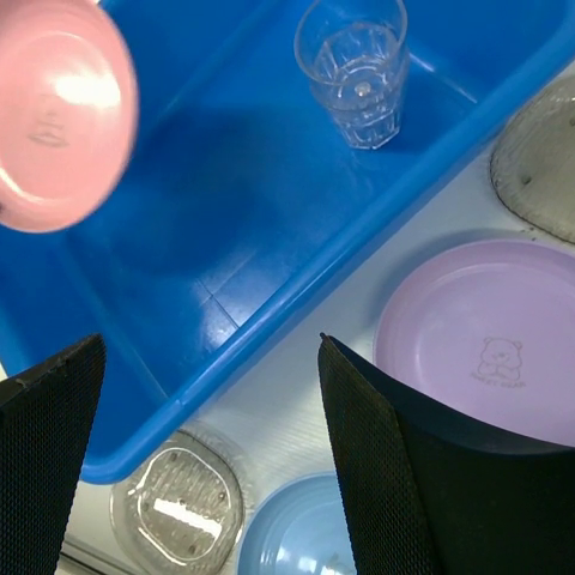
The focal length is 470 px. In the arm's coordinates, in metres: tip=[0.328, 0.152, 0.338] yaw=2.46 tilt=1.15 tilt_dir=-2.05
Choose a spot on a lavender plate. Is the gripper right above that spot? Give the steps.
Lavender plate: pixel (494, 342)
Spot straight below the gripper: (366, 379)
Error right in the picture ≈ 0.107 m
Error up in the picture ≈ 0.030 m
Picture right, in the arm's axes = (cos(yaw), sin(yaw)) = (cos(2.46), sin(2.46)) = (-0.777, 0.630)
Picture up, in the arm's axes = (-sin(yaw), cos(yaw)) = (-0.630, -0.777)
Move = error right × picture right + error up × picture up = 0.107 × (-0.777, 0.630) + 0.030 × (-0.630, -0.777) = (-0.102, 0.044) m
Target = tip + move = (0.328, 0.152) + (-0.102, 0.044) = (0.226, 0.196) m
Length of the move = √((-0.102)² + 0.044²) = 0.111 m
Lined up (within 0.02 m)? 0.111 ≥ 0.02, so no
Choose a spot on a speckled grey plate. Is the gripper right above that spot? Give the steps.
Speckled grey plate: pixel (180, 502)
Spot straight below the gripper: (366, 379)
Error right in the picture ≈ -0.193 m
Error up in the picture ≈ -0.121 m
Picture right, in the arm's axes = (cos(yaw), sin(yaw)) = (cos(2.46), sin(2.46)) = (-0.777, 0.630)
Picture up, in the arm's axes = (-sin(yaw), cos(yaw)) = (-0.630, -0.777)
Move = error right × picture right + error up × picture up = -0.193 × (-0.777, 0.630) + (-0.121) × (-0.630, -0.777) = (0.226, -0.028) m
Target = tip + move = (0.328, 0.152) + (0.226, -0.028) = (0.554, 0.124) m
Length of the move = √(0.226² + (-0.028)²) = 0.228 m
Lined up (within 0.02 m)? 0.228 ≥ 0.02, so no
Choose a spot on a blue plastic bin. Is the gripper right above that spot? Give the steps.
Blue plastic bin: pixel (230, 205)
Spot straight below the gripper: (366, 379)
Error right in the picture ≈ -0.133 m
Error up in the picture ≈ 0.189 m
Picture right, in the arm's axes = (cos(yaw), sin(yaw)) = (cos(2.46), sin(2.46)) = (-0.777, 0.630)
Picture up, in the arm's axes = (-sin(yaw), cos(yaw)) = (-0.630, -0.777)
Move = error right × picture right + error up × picture up = -0.133 × (-0.777, 0.630) + 0.189 × (-0.630, -0.777) = (-0.016, -0.231) m
Target = tip + move = (0.328, 0.152) + (-0.016, -0.231) = (0.312, -0.079) m
Length of the move = √((-0.016)² + (-0.231)²) = 0.232 m
Lined up (within 0.02 m)? 0.232 ≥ 0.02, so no
